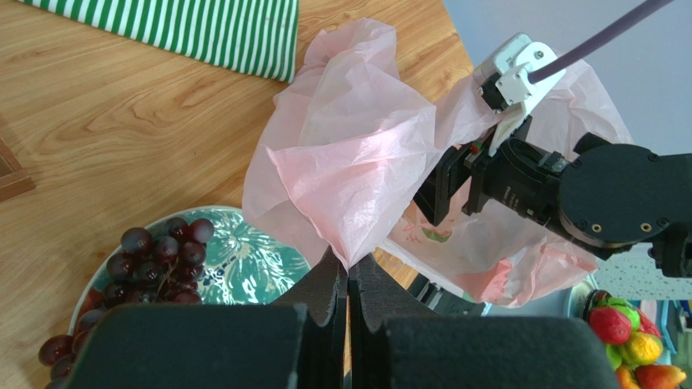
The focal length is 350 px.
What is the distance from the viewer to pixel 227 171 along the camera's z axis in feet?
1.215

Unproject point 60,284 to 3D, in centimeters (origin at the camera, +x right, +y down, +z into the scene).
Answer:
(-23.1, 6.9, 27.6)

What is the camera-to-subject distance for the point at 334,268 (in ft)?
0.345

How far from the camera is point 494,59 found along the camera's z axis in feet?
0.737

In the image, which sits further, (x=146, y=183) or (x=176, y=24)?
(x=176, y=24)

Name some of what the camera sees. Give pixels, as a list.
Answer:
- plastic bag (351,158)

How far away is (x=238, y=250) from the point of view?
1.158ft

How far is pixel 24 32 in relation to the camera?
0.282 meters

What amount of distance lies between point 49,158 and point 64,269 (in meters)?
0.091

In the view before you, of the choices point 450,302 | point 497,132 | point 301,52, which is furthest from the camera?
point 450,302

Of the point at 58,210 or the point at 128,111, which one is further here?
the point at 128,111

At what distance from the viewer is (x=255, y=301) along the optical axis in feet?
1.183

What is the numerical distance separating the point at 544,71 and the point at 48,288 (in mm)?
392

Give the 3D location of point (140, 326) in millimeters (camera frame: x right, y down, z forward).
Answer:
(-20, 12, 33)

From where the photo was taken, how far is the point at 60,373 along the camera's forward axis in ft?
0.723

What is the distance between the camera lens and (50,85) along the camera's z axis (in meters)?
0.288

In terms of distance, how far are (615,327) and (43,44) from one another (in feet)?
3.254

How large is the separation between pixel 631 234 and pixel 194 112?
36.9cm
